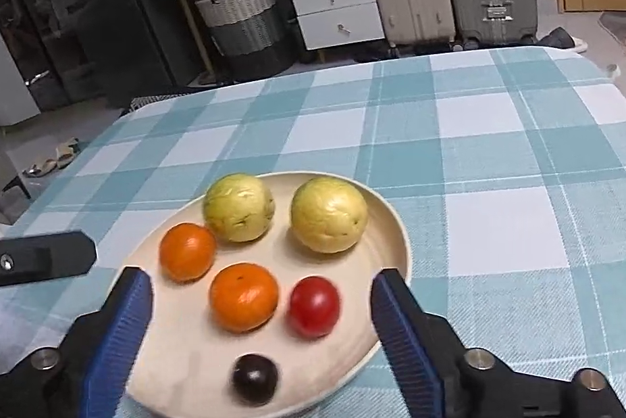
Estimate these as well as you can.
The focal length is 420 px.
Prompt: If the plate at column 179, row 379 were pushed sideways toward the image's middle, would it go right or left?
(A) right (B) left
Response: A

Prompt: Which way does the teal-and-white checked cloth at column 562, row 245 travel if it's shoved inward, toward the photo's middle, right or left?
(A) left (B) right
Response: A

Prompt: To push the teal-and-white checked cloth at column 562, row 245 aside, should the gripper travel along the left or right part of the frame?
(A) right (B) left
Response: A

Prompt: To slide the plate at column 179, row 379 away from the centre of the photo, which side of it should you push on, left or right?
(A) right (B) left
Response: A

